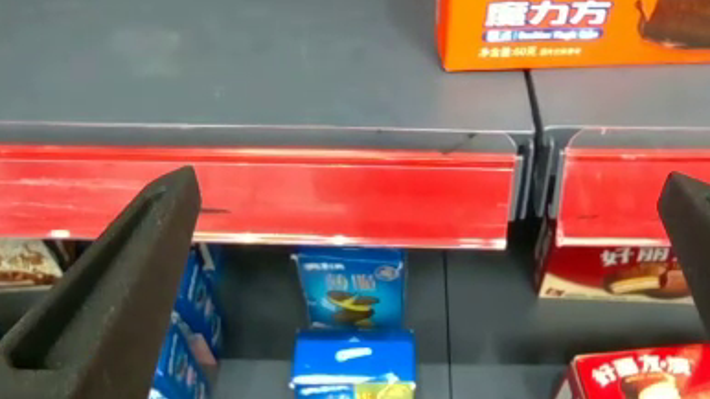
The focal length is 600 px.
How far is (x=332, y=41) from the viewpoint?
10.90 inches

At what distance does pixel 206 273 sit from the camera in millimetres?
615

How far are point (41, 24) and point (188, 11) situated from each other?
0.230 feet

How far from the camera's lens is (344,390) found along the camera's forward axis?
1.577 ft

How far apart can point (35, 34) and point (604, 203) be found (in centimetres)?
26.8

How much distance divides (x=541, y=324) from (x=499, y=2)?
0.469 meters

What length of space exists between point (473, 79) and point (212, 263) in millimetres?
444

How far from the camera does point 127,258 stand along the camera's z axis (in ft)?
0.326

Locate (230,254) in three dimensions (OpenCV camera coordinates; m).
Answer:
(-0.139, 0.062, 0.689)

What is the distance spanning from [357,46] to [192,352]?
1.272 ft

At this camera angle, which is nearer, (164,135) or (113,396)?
(113,396)

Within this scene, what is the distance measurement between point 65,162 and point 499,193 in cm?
17.1

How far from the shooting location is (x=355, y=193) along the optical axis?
0.785 feet

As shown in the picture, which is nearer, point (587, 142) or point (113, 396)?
point (113, 396)

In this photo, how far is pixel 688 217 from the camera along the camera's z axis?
0.111m

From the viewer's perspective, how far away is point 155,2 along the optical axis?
306mm

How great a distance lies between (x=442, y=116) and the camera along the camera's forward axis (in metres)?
0.240

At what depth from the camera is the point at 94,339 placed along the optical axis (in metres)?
0.084

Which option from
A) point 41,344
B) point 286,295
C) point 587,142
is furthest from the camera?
point 286,295

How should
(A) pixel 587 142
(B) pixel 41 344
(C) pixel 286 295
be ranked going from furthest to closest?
1. (C) pixel 286 295
2. (A) pixel 587 142
3. (B) pixel 41 344

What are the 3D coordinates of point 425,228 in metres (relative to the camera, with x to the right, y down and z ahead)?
(0.029, 0.012, 0.244)

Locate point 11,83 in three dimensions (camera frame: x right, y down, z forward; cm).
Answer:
(-14.8, -5.0, 26.9)

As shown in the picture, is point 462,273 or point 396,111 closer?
point 396,111
